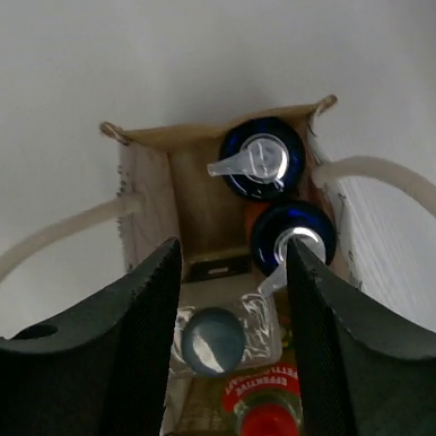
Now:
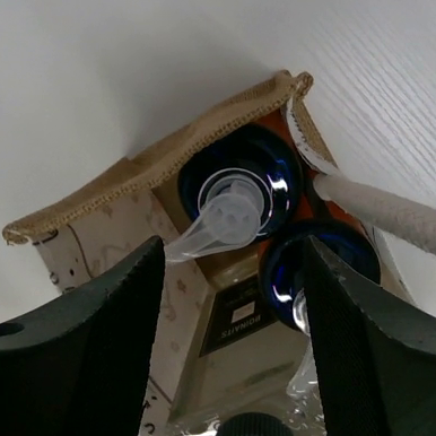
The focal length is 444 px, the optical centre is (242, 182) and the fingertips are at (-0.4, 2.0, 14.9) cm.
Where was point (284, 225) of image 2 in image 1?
[281, 196]
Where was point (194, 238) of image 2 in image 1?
[233, 163]
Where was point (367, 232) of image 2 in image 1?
[335, 220]
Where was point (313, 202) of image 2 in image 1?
[306, 187]
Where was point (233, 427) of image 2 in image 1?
[203, 316]
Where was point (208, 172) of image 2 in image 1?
[251, 132]
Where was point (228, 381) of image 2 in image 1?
[204, 293]
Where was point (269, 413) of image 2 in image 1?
[229, 310]
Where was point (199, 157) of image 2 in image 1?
[245, 125]
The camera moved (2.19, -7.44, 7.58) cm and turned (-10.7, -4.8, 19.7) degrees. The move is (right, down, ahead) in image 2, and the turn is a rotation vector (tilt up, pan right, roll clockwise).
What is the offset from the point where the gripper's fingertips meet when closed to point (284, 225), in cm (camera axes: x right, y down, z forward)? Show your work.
Match in image 1: (281, 196)
Lens distortion: small
With the camera's turn undone = (281, 196) rotated by (10.7, 4.8, -19.7) degrees = (307, 93)
Shift in y = 93 - 225 = -132 px
Pixels from centre = 93 - 182 = -89 px
Depth = (focal length * move down - pixels from centre * move ahead) / shift = (444 * (-7.44) - (-89) * 7.58) / (-132) = (-3303.36 - (-674.62)) / (-132) = -2628.74 / (-132) = 19.9 cm
Right of the camera = (x - centre x) * depth / focal length = (284 - 242) * 19.9 / 444 = 1.9 cm
Down from the camera = (y - centre y) * depth / focal length = (225 - 182) * 19.9 / 444 = 1.9 cm
Offset = (right, down, depth) - fingertips = (1.9, 1.9, 19.9) - (-0.4, 2.0, 14.9) = (2.3, -0.1, 5.0) cm
Would the fingertips close on that exact spot? no
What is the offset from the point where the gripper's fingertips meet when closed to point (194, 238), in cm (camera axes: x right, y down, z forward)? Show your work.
Match in image 1: (233, 163)
Lens distortion: small
With the camera's turn undone = (233, 163) rotated by (10.7, 4.8, -19.7) degrees = (249, 78)
Shift in y = 78 - 238 = -160 px
Pixels from centre = 78 - 182 = -104 px
Depth = (focal length * move down - pixels from centre * move ahead) / shift = (444 * (-7.44) - (-104) * 7.58) / (-160) = (-3303.36 - (-788.32)) / (-160) = -2515.04 / (-160) = 15.7 cm
Right of the camera = (x - centre x) * depth / focal length = (194 - 242) * 15.7 / 444 = -1.7 cm
Down from the camera = (y - centre y) * depth / focal length = (238 - 182) * 15.7 / 444 = 2.0 cm
Offset = (right, down, depth) - fingertips = (-1.7, 2.0, 15.7) - (-0.4, 2.0, 14.9) = (-1.3, 0.0, 0.8) cm
Would the fingertips close on that exact spot? maybe
